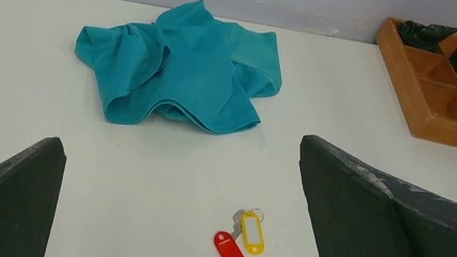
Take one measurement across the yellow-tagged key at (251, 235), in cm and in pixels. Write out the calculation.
Actual size ≈ 4.7 cm
Opposite edges: (248, 211), (255, 254)
Size in pixels = √((255 − 248)² + (254 − 211)²) = 44 px
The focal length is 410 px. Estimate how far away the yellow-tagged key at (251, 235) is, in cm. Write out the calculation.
Distance = focal length × actual size / size in pixels = 410 × 4.7 / 44 = 43.8 cm
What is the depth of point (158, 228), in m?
0.43
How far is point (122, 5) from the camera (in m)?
0.68
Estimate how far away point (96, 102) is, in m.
0.53
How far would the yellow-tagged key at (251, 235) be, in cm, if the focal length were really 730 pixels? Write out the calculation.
Distance = focal length × actual size / size in pixels = 730 × 4.7 / 44 = 78.0 cm
